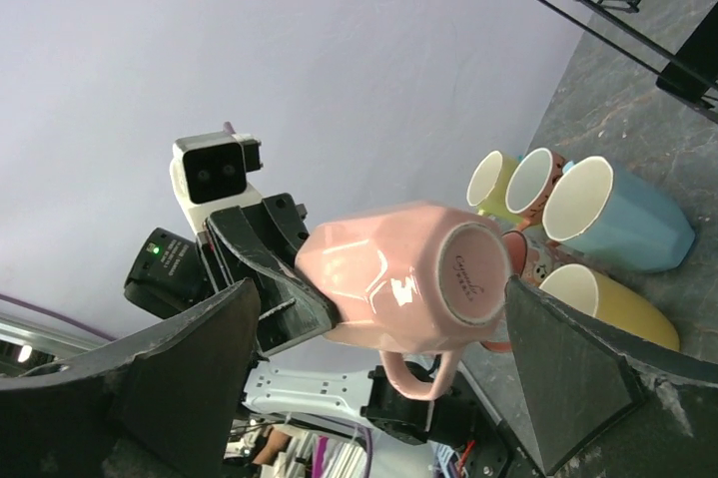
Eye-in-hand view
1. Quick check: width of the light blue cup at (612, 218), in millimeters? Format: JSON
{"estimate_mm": 74}
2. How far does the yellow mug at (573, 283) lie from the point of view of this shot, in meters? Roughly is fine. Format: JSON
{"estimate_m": 0.37}
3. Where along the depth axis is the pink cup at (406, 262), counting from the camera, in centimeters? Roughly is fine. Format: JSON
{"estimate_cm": 18}
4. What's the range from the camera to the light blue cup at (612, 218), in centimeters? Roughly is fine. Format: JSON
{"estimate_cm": 35}
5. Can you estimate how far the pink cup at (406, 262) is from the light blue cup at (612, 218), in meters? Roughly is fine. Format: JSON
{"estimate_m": 0.24}
